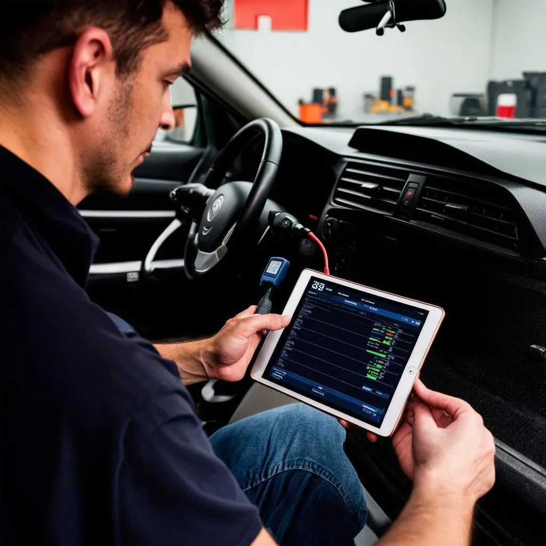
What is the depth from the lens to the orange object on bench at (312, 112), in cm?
620.7
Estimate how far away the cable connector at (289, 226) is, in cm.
138.4
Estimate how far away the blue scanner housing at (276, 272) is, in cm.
121.8
